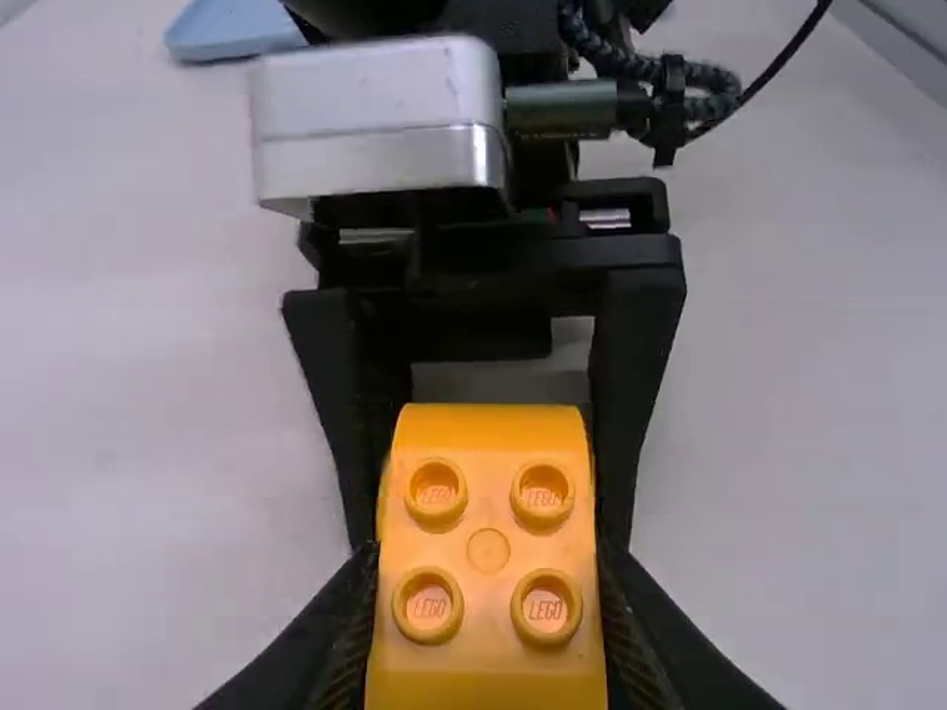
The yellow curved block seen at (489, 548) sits 0.013 m from the gripper's fingertips.
